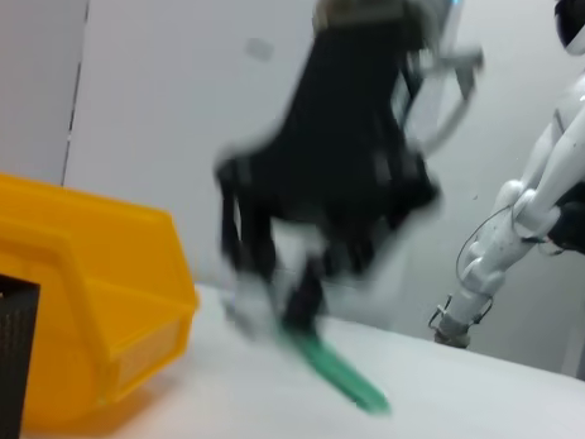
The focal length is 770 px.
What distance separates the trash can at (x=61, y=284) from the camera?
(A) 88.3 centimeters (B) 42.1 centimeters
B
Now determine: pixel (x=110, y=225) or pixel (x=207, y=316), which is farther from the camera?
(A) pixel (x=110, y=225) (B) pixel (x=207, y=316)
B
distance from camera to pixel (x=354, y=432)?
(A) 54.0 centimeters (B) 86.2 centimeters (C) 33.8 centimeters
A
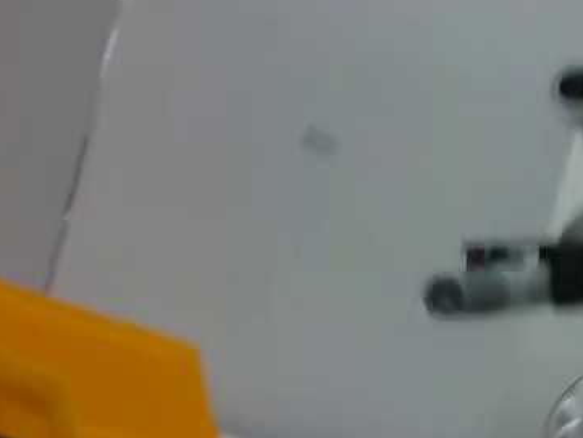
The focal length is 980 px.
What distance separates the trash can at (x=57, y=391) from the camera?
(A) 5.5 centimeters (B) 20.4 centimeters (C) 10.6 centimeters (D) 39.4 centimeters
D
distance from camera to pixel (x=478, y=112)?
(A) 25.0 centimeters (B) 81.7 centimeters (C) 37.1 centimeters (D) 55.0 centimeters
B
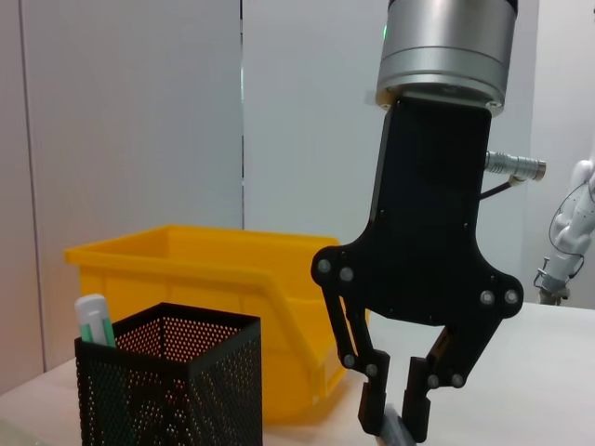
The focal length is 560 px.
What distance separates the art knife at (x=94, y=321) from the camera?
(A) 8.1 centimeters (B) 28.8 centimeters (C) 15.3 centimeters
B
distance from camera to pixel (x=137, y=85)?
(A) 33.5 centimeters (B) 112.6 centimeters (C) 61.4 centimeters (D) 206.4 centimeters
C
